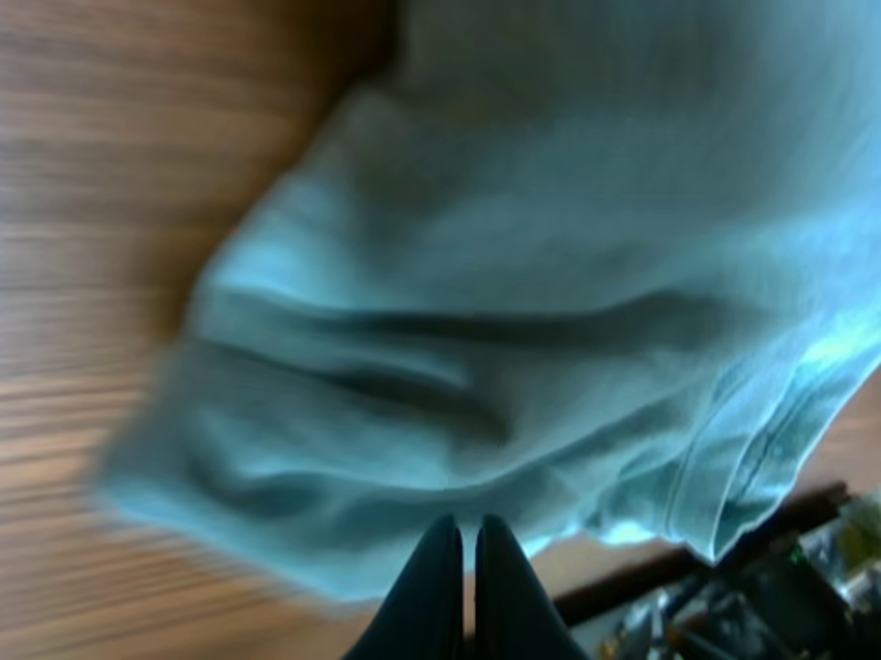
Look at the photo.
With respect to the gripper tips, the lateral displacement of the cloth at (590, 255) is 2.5 cm to the right.
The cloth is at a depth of 12.3 cm.
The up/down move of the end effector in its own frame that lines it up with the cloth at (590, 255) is 3.2 cm up.
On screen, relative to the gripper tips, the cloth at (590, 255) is higher.
